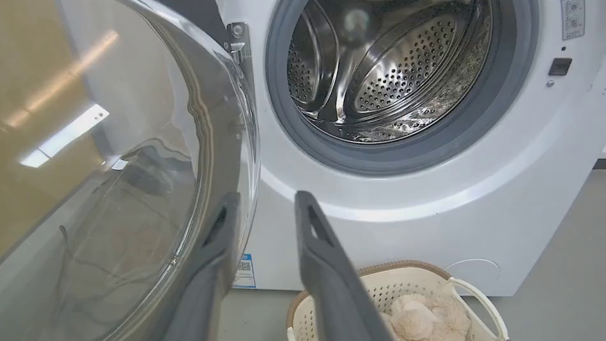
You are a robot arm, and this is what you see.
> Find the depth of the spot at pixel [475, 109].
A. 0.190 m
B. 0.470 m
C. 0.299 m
B
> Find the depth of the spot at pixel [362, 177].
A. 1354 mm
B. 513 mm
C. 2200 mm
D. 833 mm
B
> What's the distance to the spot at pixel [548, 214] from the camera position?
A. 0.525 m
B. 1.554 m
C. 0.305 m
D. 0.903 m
A
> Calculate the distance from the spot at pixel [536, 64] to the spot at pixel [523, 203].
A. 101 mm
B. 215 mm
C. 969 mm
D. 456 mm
B
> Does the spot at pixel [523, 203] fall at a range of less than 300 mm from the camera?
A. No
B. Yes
A
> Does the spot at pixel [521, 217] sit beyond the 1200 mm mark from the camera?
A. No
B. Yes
A
